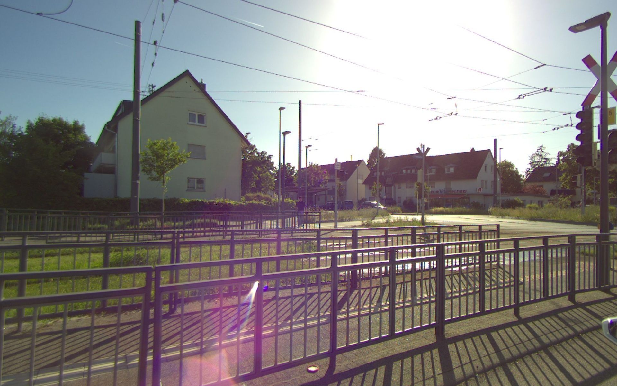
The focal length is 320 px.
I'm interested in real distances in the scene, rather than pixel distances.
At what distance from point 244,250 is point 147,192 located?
2061cm

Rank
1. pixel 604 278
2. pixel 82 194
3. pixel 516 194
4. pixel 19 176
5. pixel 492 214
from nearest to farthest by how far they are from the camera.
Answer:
pixel 604 278, pixel 19 176, pixel 82 194, pixel 492 214, pixel 516 194

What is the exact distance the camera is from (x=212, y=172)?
28.5 meters

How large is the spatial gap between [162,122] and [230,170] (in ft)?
22.3

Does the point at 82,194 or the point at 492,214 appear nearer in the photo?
the point at 82,194

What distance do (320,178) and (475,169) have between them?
109 feet

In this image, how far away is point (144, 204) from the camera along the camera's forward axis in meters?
20.5

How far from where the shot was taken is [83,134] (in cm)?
3440

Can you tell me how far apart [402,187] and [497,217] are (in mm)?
42756

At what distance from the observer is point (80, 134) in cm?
3488

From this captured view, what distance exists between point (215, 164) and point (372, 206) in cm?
1719

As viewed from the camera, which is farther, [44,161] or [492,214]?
[492,214]

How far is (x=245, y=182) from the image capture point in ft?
166

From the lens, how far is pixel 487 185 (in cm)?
5720

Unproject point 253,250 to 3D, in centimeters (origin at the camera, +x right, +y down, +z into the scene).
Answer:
(-153, 140, 841)

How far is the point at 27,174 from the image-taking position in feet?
55.7

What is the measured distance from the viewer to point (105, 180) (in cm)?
2369

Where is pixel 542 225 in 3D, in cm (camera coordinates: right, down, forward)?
(1387, 170, 1889)

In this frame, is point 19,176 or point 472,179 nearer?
point 19,176

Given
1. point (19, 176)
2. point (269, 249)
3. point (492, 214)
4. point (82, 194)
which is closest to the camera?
point (269, 249)

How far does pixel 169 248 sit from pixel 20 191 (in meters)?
14.6

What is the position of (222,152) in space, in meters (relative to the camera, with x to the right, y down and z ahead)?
(-8.13, -3.79, 28.98)

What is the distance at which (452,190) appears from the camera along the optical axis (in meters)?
56.0
